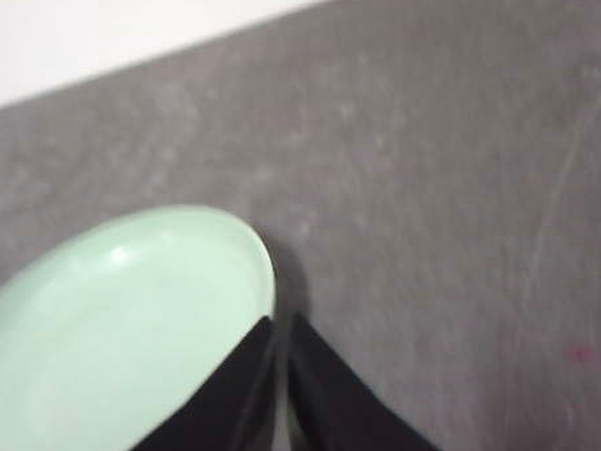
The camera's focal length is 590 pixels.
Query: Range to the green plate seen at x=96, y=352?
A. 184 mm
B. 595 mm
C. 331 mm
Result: C
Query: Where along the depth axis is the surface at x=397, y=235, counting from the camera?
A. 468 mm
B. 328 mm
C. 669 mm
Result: B
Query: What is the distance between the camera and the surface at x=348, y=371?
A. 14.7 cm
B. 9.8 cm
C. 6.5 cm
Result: B
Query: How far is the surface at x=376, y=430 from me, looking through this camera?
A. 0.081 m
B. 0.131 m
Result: A
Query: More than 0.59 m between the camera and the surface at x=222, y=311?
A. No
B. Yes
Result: A
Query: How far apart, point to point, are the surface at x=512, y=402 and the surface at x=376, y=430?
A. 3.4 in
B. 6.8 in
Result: B
